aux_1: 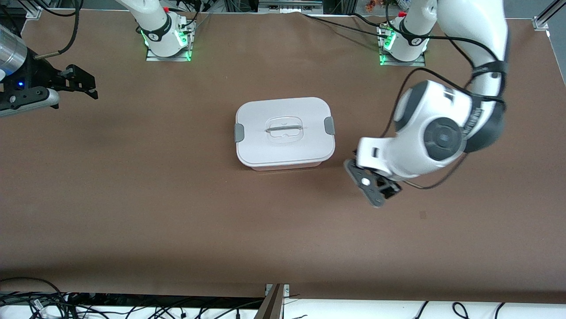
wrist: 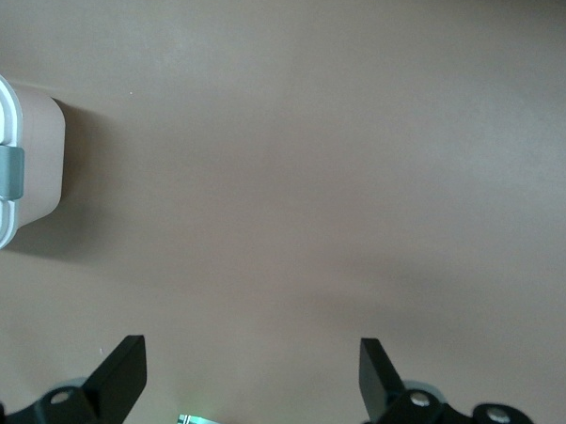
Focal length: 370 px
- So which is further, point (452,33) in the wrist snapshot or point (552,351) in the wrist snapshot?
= point (552,351) in the wrist snapshot
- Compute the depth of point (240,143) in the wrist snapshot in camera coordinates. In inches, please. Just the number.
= 22.2
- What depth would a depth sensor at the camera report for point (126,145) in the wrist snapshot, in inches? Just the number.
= 22.4
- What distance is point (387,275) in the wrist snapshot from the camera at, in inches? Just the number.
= 23.6
